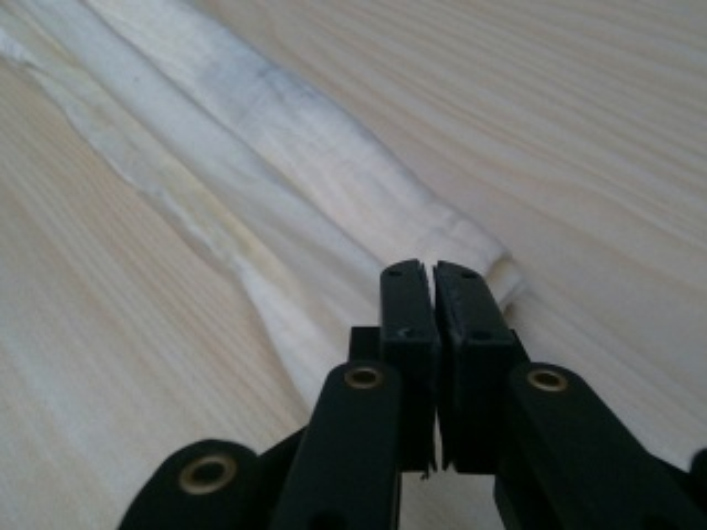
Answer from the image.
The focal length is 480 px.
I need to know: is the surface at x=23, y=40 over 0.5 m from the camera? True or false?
false
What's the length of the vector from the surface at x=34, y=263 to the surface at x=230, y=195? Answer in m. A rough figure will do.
around 0.07 m
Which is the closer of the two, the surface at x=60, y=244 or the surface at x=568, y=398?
the surface at x=568, y=398
